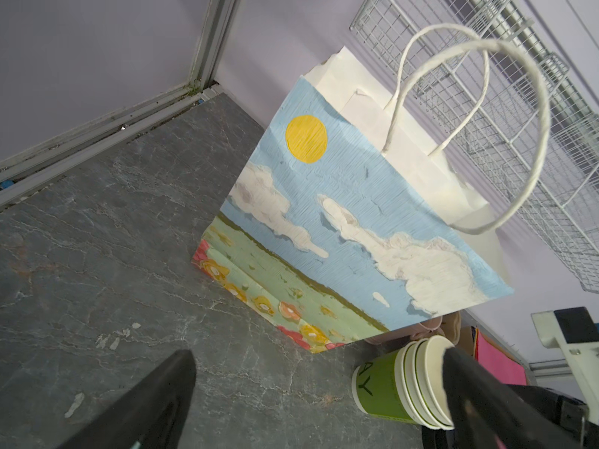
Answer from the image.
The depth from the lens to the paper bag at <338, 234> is 8 inches.
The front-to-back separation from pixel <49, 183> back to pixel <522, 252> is 10 inches.
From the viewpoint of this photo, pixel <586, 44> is 13 inches away.
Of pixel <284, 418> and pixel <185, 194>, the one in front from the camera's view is pixel <284, 418>.
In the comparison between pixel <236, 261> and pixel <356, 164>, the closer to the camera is pixel <356, 164>.
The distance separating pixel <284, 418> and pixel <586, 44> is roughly 24 inches.
